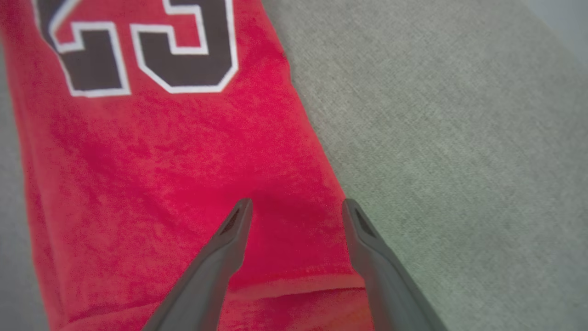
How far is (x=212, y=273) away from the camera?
0.227 ft

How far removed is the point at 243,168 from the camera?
0.118m

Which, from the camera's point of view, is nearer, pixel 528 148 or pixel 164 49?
pixel 164 49

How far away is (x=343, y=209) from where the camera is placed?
0.105 metres

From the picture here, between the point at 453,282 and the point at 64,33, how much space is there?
8.96 inches

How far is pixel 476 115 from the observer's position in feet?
0.443

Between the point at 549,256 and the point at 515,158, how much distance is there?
0.061 m

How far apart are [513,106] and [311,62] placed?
12.9 cm

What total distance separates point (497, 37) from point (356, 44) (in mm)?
97

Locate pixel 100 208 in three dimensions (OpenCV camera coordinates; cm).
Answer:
(-9.5, 1.3, 10.8)

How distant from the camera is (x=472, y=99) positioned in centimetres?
13.6

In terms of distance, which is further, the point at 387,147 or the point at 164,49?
the point at 387,147

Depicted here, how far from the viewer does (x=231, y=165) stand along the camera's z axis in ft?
0.387

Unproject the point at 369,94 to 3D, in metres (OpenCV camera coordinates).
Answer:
(0.044, -0.053, 0.136)

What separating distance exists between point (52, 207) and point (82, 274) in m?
0.036

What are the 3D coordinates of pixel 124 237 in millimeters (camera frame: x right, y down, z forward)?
(-83, 27, 107)

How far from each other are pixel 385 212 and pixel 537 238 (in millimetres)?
92

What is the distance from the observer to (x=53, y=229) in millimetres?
102

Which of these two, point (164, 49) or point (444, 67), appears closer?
point (164, 49)

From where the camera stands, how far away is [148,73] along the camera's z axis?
0.354ft

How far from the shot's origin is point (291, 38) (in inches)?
5.54
